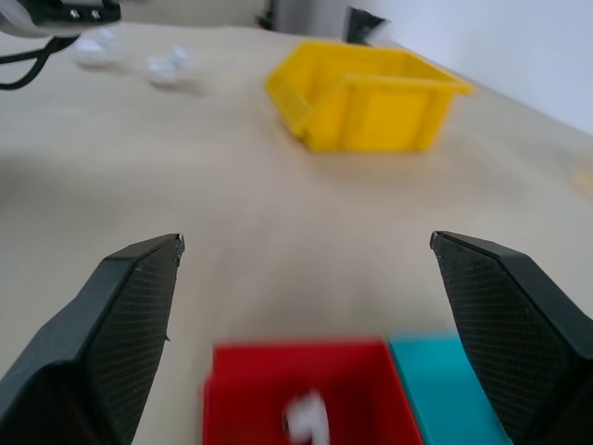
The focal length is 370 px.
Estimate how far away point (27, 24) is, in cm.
18.5
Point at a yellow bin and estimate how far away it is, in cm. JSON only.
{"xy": [345, 97], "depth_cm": 32.3}
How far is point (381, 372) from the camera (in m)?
0.153
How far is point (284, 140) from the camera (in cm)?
37.3
